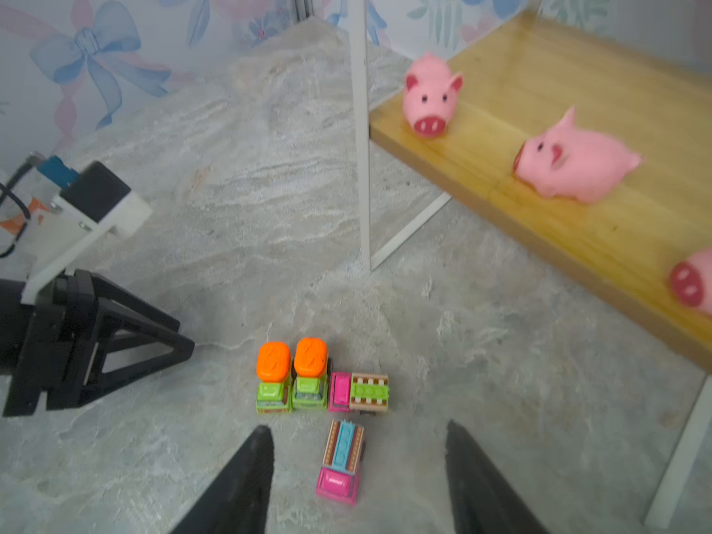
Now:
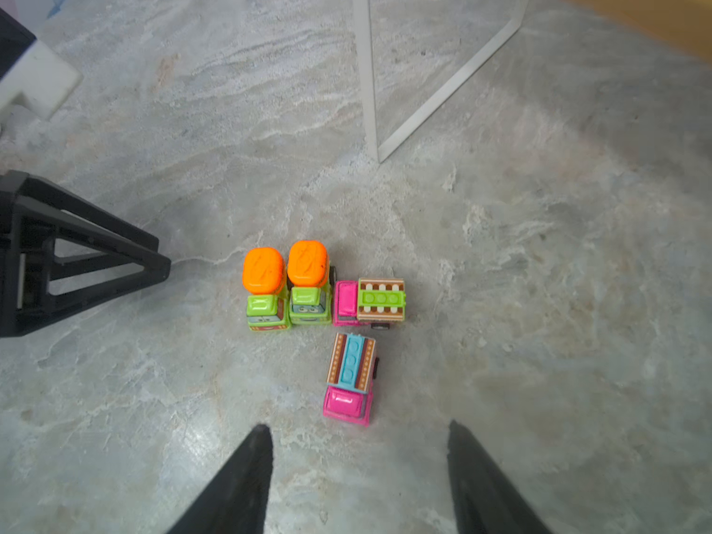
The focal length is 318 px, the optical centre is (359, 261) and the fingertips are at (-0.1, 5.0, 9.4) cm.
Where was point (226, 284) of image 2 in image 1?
[238, 369]
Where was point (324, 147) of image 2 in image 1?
[326, 254]
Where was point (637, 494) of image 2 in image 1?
out of view
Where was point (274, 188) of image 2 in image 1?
[284, 286]
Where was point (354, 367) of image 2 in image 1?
[346, 451]
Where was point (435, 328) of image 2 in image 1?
[413, 417]
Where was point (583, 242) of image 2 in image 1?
[531, 347]
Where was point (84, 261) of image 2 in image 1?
[120, 340]
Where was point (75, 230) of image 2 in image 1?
[133, 322]
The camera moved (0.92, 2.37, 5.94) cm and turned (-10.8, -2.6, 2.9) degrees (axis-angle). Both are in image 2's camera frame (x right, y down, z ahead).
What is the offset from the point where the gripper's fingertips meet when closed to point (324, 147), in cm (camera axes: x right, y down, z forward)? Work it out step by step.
Same point in image 1: (326, 254)
Lens distortion: small, but non-square pixels can throw off triangulation
Depth by eye ≈ 28.2 cm
Right of the camera ≈ -3.1 cm
Down from the camera ≈ -9.5 cm
From the fingertips = (right, down, depth) − fingertips = (-3.1, -9.5, 28.2) − (-0.1, 5.0, 9.4) = (-3.0, -14.5, 18.8) cm
Between the fingers? no
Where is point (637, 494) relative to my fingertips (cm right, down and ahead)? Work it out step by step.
Same point in image 1: out of view, so can't triangulate
Depth by eye ≈ 17.8 cm
Right of the camera ≈ 15.7 cm
Down from the camera ≈ 12.2 cm
From the fingertips = (right, down, depth) − fingertips = (15.7, 12.2, 17.8) − (-0.1, 5.0, 9.4) = (15.8, 7.2, 8.4) cm
Between the fingers? no
